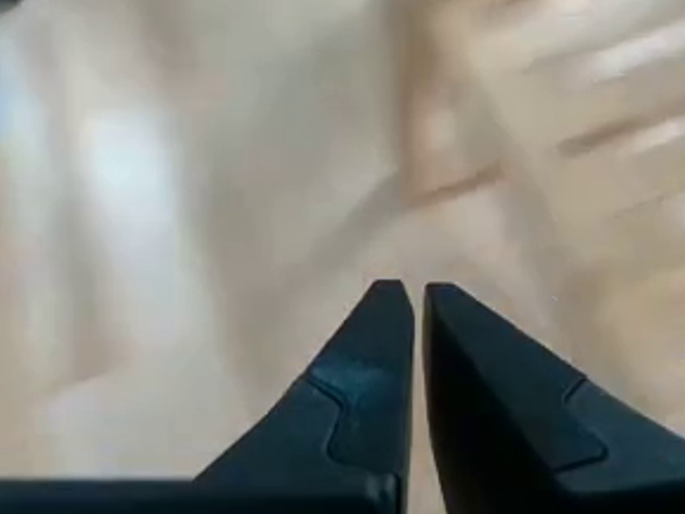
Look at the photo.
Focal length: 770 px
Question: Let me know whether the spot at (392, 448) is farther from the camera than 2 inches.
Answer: Yes.

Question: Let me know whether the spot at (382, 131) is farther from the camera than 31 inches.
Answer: No.

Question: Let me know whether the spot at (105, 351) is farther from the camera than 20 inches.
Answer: No.

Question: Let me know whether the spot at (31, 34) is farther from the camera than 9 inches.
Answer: Yes.

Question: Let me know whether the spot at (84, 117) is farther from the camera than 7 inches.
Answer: Yes.

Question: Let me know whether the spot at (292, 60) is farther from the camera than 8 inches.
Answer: Yes.

